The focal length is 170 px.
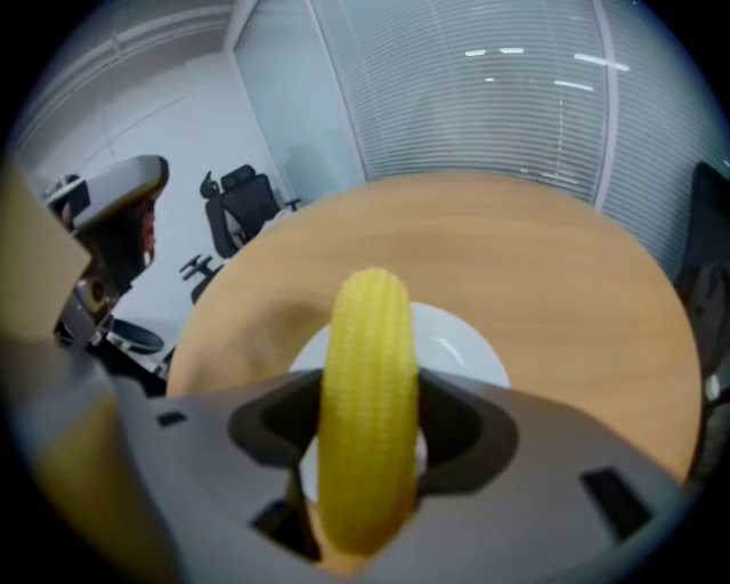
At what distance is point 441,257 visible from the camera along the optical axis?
0.200m

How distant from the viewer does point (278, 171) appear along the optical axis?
147.5 cm

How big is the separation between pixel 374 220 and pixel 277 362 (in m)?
0.295

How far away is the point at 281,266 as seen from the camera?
287 mm

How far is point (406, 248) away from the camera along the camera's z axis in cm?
23.1

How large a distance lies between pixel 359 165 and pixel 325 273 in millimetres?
942

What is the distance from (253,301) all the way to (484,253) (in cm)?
32.0

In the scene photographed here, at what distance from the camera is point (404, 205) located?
0.358 metres

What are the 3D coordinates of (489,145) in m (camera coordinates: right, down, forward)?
(0.441, -0.513, 0.432)

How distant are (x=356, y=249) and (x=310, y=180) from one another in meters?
1.383

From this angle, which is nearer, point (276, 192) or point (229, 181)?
point (229, 181)

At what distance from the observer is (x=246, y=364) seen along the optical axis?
0.485ft

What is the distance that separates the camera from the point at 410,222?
0.288m

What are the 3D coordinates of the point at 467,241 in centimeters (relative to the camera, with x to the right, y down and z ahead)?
(13.5, -6.3, 21.0)

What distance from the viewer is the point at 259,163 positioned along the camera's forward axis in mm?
1391

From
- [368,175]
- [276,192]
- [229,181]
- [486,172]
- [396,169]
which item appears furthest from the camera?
[276,192]

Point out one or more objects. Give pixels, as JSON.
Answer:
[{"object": "yellow corn cob", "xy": [368, 399]}, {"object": "small white plate", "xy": [467, 354]}]

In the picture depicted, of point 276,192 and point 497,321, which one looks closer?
point 497,321
